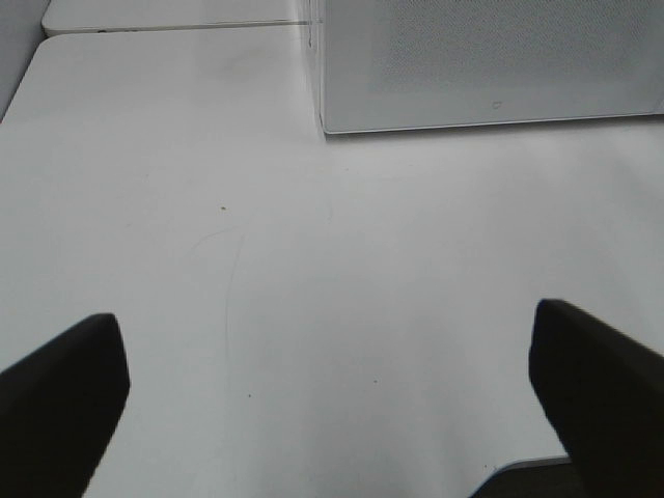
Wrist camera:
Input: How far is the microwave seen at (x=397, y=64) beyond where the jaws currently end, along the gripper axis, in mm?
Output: 396mm
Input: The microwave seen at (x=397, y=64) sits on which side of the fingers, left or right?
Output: right
